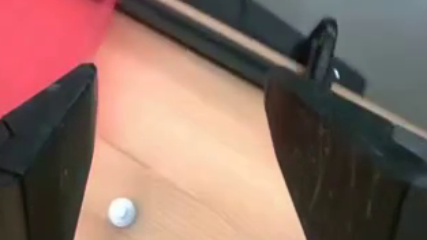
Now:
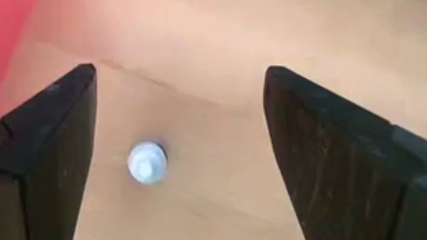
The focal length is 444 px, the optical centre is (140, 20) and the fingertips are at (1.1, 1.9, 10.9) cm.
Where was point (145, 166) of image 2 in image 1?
[120, 213]
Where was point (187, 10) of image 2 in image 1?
[172, 117]
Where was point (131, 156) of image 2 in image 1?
[111, 205]
